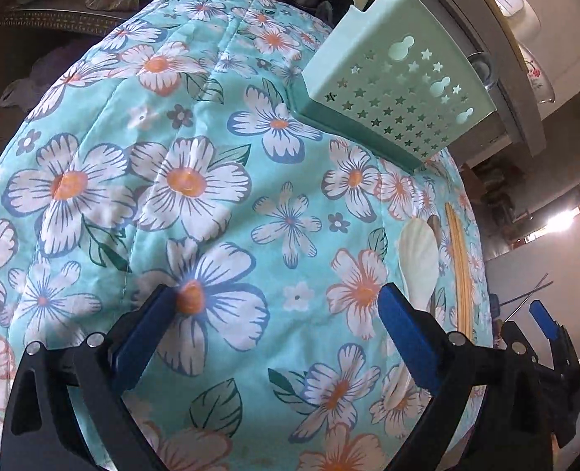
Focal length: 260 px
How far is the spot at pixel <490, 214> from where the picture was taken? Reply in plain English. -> Measured from the camera, the spot at pixel <490, 214> is 119.6 in away.
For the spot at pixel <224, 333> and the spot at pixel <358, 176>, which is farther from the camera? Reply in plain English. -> Checking the spot at pixel <224, 333> against the spot at pixel <358, 176>, the farther from the camera turns out to be the spot at pixel <358, 176>.
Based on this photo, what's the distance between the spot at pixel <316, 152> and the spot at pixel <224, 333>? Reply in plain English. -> Going straight from the spot at pixel <316, 152> to the spot at pixel <224, 333> covers 5.4 in.
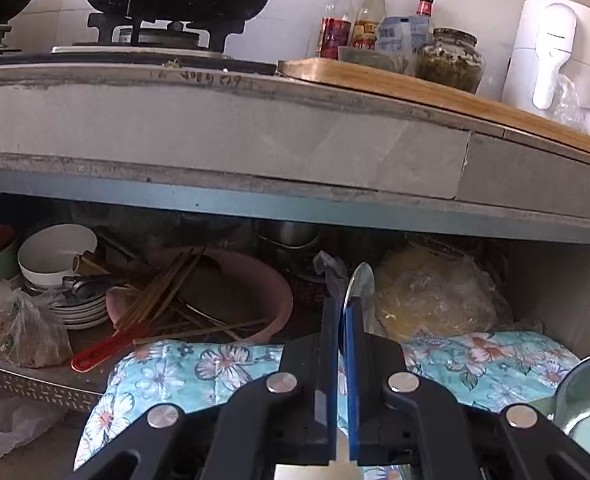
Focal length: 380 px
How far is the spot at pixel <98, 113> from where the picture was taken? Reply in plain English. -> Measured from the camera, the spot at pixel <98, 113> is 8.9 in away.
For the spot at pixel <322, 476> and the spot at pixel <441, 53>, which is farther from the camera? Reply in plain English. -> Checking the spot at pixel <322, 476> against the spot at pixel <441, 53>, the farther from the camera turns out to be the spot at pixel <441, 53>.
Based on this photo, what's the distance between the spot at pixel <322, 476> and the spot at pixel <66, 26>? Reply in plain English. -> Going straight from the spot at pixel <322, 476> to the spot at pixel <66, 26> covers 37.2 in.
